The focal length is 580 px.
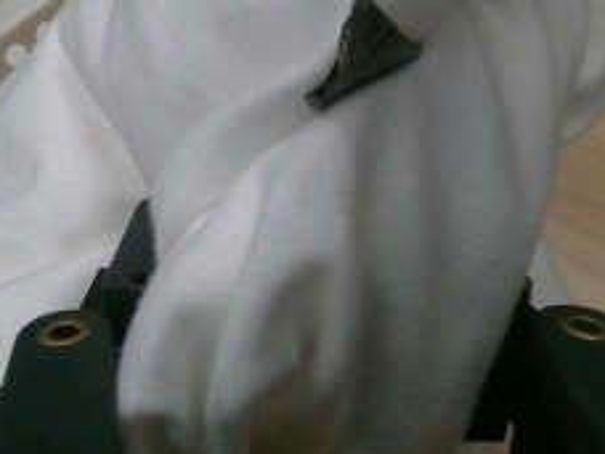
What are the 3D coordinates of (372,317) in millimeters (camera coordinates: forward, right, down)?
(65, 7, 10)

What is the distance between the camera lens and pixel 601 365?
0.222 ft

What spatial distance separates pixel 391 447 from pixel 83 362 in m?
0.038

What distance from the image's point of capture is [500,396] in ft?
0.258

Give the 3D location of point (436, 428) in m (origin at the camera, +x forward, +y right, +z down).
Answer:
(0.072, 0.016, 0.024)

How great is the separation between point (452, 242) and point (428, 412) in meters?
0.021

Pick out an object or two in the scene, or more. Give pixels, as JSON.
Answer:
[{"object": "cloth", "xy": [314, 311]}]

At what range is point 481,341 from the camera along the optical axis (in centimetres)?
7.1

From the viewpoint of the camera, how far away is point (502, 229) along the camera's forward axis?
67 mm

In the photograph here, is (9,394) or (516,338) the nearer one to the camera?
(9,394)

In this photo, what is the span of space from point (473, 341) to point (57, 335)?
49 millimetres

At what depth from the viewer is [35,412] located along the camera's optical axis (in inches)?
2.12

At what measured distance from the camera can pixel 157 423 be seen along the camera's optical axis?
0.199ft

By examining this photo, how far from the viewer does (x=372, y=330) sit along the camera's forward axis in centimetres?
6.6

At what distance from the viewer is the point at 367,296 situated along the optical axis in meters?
0.064

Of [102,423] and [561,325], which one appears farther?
[561,325]

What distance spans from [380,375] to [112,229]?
0.184 feet
